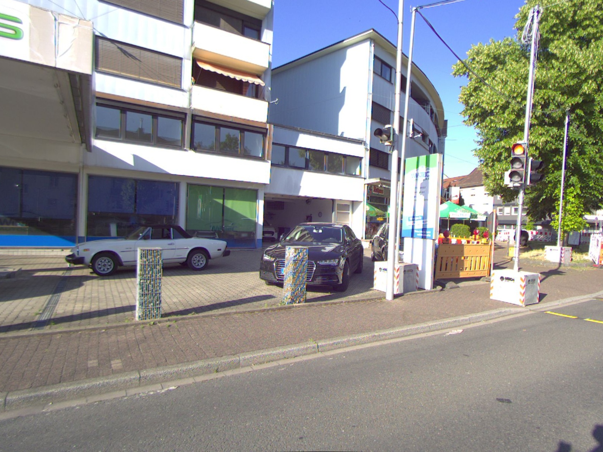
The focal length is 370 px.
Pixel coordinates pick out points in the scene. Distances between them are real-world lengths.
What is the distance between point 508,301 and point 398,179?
11.1 feet

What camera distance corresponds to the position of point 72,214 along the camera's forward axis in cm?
1496

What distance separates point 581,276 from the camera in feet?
36.6

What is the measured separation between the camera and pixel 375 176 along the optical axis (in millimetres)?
20773

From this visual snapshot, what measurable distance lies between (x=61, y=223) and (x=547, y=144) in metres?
19.7

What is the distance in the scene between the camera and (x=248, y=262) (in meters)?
11.9

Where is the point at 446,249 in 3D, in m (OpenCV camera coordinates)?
(3.88, 0.59, 9.68)

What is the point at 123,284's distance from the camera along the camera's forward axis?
805 cm

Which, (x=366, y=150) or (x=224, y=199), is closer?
(x=224, y=199)

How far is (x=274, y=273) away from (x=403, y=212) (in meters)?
3.64

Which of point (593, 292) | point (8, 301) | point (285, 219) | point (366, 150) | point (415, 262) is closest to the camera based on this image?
point (8, 301)

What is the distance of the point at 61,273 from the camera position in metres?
9.59

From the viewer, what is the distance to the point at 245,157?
17.2 m

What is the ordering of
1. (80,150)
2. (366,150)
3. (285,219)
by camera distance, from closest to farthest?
(80,150)
(366,150)
(285,219)

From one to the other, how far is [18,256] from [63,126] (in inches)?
168

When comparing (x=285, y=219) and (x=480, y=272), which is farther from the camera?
(x=285, y=219)

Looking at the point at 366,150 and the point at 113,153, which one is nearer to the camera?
the point at 113,153

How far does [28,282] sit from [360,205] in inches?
643

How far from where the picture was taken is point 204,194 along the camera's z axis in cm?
1722

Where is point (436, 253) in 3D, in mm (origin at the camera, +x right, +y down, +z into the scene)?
(3554, 684, 9510)

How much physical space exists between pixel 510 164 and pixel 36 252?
15.2 metres

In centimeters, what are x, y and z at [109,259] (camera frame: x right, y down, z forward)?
(-478, 80, 958)

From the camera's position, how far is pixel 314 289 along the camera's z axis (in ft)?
25.7
